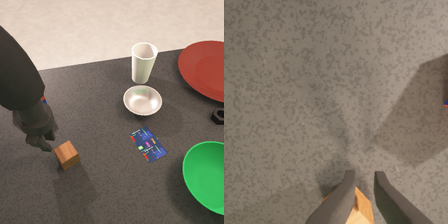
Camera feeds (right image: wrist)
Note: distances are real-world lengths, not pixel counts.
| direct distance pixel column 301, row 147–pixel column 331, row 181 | 0.05 m. |
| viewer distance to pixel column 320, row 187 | 0.19 m. |
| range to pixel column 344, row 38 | 0.17 m. |
